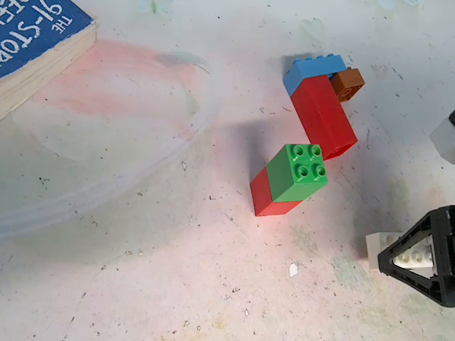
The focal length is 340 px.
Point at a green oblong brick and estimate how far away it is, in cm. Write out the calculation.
Position in the image: (296, 168)
Endpoints: (268, 177), (324, 167)
Size in pixels = √((324 - 268)² + (177 - 167)²) = 57 px
True size ≈ 4.7 cm
Distance from the camera = focal length × true size / size in pixels = 340 × 4.7 / 57 = 28.0 cm
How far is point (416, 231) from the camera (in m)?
0.261
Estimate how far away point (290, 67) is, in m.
0.394
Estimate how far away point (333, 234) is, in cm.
34.9
